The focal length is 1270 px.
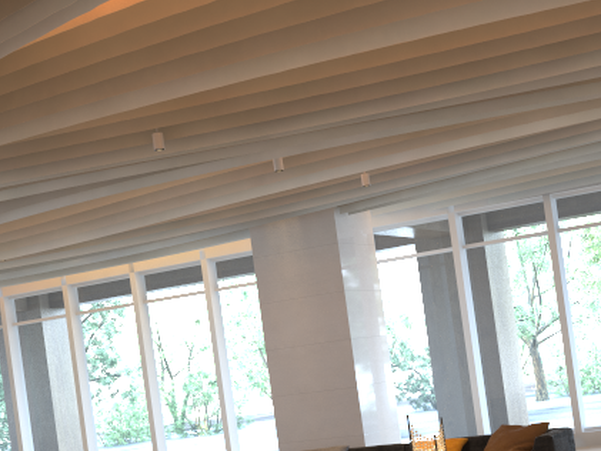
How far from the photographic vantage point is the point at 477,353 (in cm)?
1833

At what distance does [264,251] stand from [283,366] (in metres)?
1.54

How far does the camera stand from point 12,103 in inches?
350

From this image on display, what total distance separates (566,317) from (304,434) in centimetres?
401

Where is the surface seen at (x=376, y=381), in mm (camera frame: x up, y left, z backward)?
(-2083, -1007, -16842)

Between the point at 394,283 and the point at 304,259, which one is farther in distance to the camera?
the point at 394,283

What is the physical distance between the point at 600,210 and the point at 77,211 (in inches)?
287

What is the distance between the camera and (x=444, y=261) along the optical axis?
18.6 metres

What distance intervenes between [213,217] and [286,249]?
4.02 ft

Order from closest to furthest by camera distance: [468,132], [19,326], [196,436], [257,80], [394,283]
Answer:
[257,80] < [468,132] < [394,283] < [196,436] < [19,326]

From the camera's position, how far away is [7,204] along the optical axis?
1292cm

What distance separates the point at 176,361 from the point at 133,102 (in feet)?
40.1

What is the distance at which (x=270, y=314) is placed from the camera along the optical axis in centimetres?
1683

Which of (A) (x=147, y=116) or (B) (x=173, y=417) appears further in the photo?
(B) (x=173, y=417)

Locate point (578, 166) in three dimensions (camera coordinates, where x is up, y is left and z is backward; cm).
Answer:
(75, -361, -1695)

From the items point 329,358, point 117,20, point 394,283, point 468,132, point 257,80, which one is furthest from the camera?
point 394,283

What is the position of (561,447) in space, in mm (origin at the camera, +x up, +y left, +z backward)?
(-2283, -2682, -13032)

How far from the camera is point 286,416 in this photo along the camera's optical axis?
16.7 m

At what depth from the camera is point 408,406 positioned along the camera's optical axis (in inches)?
739

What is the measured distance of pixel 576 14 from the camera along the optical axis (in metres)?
9.16

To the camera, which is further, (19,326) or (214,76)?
(19,326)

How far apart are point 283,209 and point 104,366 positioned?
6.75 metres

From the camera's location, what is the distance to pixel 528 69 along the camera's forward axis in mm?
9771
